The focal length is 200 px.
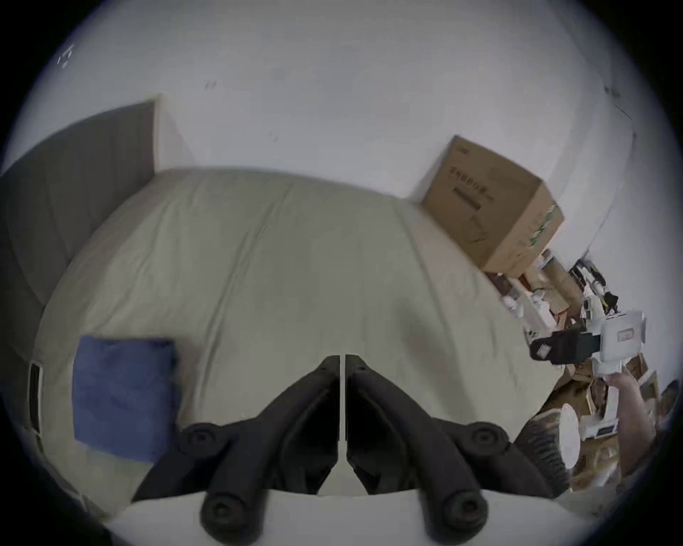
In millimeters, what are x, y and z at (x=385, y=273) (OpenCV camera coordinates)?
(111, -2, 511)

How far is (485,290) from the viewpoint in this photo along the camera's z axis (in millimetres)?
645

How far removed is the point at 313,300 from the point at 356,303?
8.8cm

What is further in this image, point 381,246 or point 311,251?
point 381,246

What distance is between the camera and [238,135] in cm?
68.5

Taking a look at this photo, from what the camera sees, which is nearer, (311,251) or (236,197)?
(311,251)

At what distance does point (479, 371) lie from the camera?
0.364 metres

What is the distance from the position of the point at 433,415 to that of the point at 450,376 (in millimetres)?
99

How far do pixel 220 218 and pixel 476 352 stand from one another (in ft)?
2.452

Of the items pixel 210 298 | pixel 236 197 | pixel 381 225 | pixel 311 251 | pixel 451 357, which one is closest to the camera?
pixel 210 298

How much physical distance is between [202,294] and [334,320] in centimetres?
24.8

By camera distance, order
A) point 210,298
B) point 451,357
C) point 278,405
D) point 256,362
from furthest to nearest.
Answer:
point 451,357, point 210,298, point 256,362, point 278,405

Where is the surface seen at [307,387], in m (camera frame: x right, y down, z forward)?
(-0.015, 0.049, 0.077)

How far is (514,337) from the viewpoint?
501 mm

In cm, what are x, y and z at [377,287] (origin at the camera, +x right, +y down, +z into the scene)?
(8.3, 3.2, 46.3)

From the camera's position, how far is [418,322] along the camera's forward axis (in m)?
0.422

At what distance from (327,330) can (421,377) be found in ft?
0.636

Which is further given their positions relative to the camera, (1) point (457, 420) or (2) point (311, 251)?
(2) point (311, 251)

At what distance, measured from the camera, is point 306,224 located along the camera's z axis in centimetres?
56.8

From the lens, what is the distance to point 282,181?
0.762 metres

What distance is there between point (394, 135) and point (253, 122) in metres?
0.671

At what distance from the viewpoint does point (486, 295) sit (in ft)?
2.039

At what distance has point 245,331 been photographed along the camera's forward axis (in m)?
0.293
